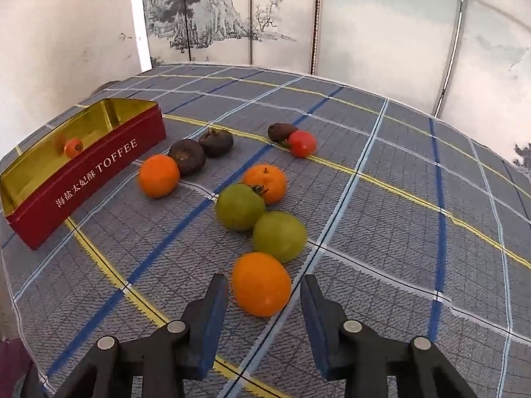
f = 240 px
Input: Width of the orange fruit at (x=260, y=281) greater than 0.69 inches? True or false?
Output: True.
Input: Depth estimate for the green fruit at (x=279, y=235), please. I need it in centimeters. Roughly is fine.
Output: 15
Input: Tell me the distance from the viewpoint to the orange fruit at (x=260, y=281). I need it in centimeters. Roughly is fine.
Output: 13
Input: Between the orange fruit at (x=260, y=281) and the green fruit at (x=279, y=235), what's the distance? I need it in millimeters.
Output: 35
